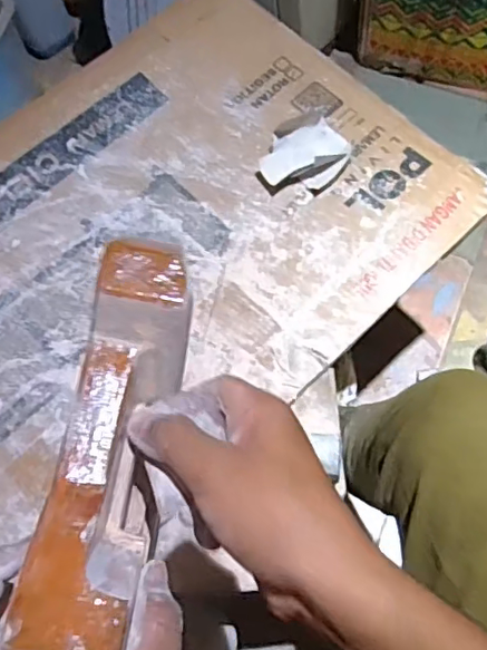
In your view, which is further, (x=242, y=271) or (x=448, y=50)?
(x=448, y=50)

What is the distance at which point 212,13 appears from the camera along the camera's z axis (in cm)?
87.4

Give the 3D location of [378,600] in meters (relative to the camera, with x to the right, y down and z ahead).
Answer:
(0.055, 0.111, 0.256)

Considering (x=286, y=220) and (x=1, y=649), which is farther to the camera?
(x=286, y=220)

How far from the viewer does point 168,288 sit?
0.994 feet

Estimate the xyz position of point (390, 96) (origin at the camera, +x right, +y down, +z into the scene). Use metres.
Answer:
(0.332, -0.515, 1.398)

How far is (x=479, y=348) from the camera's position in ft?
3.629

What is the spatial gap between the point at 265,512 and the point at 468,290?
0.986 m

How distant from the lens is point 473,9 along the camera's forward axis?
3.779ft

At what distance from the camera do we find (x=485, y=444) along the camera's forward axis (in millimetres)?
411

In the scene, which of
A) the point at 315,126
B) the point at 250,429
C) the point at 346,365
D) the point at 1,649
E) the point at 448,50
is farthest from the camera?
the point at 448,50

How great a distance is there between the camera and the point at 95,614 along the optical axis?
249 mm

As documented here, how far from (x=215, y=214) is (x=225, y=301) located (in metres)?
0.117

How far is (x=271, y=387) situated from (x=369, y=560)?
420 millimetres

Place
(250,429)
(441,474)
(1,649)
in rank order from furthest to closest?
(441,474), (250,429), (1,649)

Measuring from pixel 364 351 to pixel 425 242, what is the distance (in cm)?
43.2

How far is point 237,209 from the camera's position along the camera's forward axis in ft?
2.518

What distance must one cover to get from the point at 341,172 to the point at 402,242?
0.117 m

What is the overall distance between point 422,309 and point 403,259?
46.1 centimetres

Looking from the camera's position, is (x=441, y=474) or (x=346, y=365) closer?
(x=441, y=474)

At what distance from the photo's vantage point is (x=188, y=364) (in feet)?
2.313

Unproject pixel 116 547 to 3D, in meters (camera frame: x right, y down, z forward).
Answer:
(-0.058, 0.103, 0.301)

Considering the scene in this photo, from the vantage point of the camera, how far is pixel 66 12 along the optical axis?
1413 millimetres
